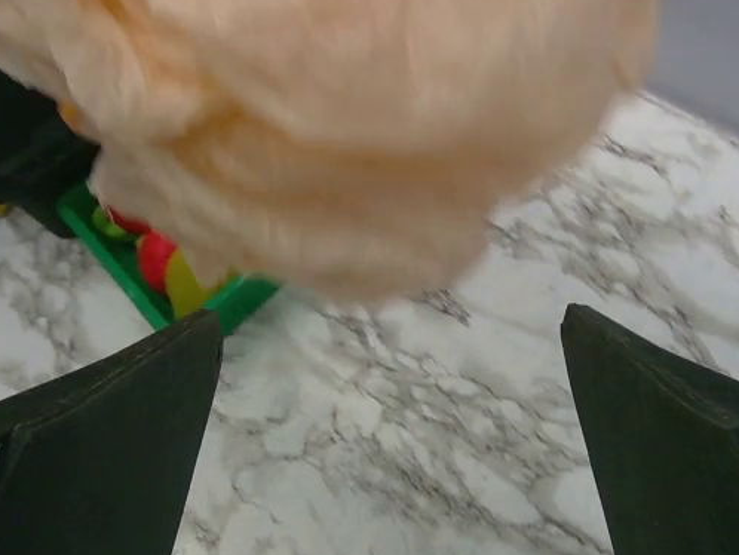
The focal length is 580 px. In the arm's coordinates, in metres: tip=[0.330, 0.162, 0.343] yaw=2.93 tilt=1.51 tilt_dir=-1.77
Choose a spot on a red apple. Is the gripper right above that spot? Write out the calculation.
Red apple: pixel (153, 248)
Going straight down, the gripper lands at: (468, 543)
Gap right in the picture ≈ -0.270 m
Gap up in the picture ≈ 0.241 m
Picture right, in the arm's axes = (cos(yaw), sin(yaw)) = (cos(2.93), sin(2.93)) = (-0.978, 0.210)
Picture up, in the arm's axes = (-sin(yaw), cos(yaw)) = (-0.210, -0.978)
Move = gap right * picture right + gap up * picture up = -0.270 * (-0.978, 0.210) + 0.241 * (-0.210, -0.978) = (0.213, -0.292) m
New position = tip + move = (0.330, 0.162) + (0.213, -0.292) = (0.543, -0.130) m
Distance to move = sqrt(0.213^2 + (-0.292)^2) = 0.361 m
Lined up (within 0.02 m)? 0.361 >= 0.02, so no
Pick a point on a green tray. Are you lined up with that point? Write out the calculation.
Green tray: pixel (239, 299)
Going straight down, the gripper lands at: (468, 543)
Gap right in the picture ≈ -0.187 m
Gap up in the picture ≈ 0.192 m
Picture right, in the arm's axes = (cos(yaw), sin(yaw)) = (cos(2.93), sin(2.93)) = (-0.978, 0.210)
Picture up, in the arm's axes = (-sin(yaw), cos(yaw)) = (-0.210, -0.978)
Move = gap right * picture right + gap up * picture up = -0.187 * (-0.978, 0.210) + 0.192 * (-0.210, -0.978) = (0.143, -0.227) m
New position = tip + move = (0.330, 0.162) + (0.143, -0.227) = (0.473, -0.065) m
Distance to move = sqrt(0.143^2 + (-0.227)^2) = 0.268 m
Lined up (within 0.02 m)? 0.268 >= 0.02, so no
